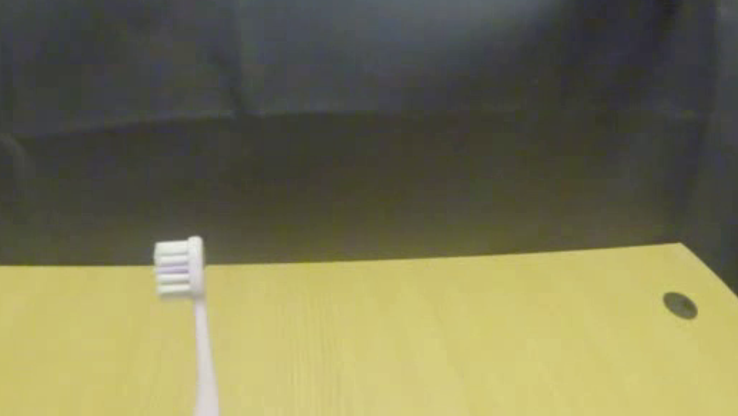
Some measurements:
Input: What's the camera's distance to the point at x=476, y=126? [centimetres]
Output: 51.2 centimetres
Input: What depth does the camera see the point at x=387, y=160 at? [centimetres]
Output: 52.2 centimetres
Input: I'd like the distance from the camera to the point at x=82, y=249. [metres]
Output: 0.540 metres
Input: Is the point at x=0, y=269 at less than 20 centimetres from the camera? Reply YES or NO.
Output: NO
